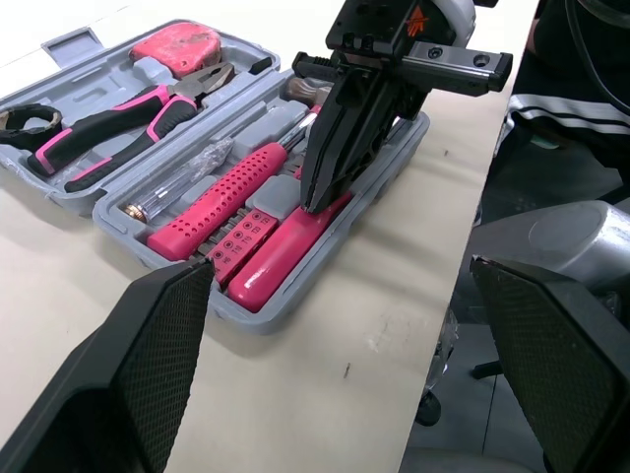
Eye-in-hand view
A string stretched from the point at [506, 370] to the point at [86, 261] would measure 7.6 inches.
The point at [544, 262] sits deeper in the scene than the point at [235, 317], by 6.1 inches.
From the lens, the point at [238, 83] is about 10.9 inches away.
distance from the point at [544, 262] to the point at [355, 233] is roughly 8.2 inches
